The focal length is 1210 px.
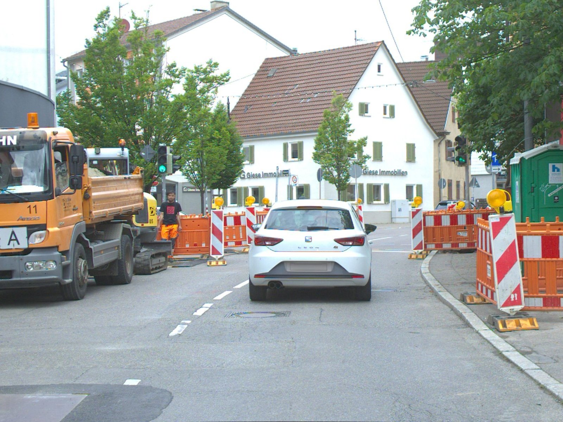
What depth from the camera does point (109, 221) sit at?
1935 cm

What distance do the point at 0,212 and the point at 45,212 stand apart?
63cm

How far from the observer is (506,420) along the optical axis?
7.97 meters

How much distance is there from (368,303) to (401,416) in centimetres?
832

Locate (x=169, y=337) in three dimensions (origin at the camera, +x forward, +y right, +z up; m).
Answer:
(12.80, -1.19, -1.34)

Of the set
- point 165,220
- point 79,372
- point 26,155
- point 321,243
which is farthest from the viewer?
point 165,220

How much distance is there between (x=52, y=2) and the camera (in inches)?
1632

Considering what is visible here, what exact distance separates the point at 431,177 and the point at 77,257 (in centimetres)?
5841

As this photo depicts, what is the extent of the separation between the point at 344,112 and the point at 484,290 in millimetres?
48882

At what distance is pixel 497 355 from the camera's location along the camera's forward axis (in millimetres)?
11751

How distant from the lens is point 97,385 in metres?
9.74

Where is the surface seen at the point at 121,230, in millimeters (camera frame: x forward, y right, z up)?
(20922, -2781, -342)

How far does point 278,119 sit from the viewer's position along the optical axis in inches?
2909

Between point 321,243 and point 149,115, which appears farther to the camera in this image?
point 149,115

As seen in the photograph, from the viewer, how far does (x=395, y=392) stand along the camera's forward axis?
9.34m

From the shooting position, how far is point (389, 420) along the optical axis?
8.31m

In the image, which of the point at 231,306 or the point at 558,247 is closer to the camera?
the point at 558,247

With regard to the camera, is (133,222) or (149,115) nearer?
(133,222)

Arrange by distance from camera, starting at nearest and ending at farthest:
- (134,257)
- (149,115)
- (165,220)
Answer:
(134,257) → (165,220) → (149,115)

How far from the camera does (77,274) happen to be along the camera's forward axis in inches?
687

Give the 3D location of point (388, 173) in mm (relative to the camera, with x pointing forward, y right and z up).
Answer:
(71787, 6412, 2190)

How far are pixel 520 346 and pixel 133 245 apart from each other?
10233mm

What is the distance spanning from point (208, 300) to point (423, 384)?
769cm
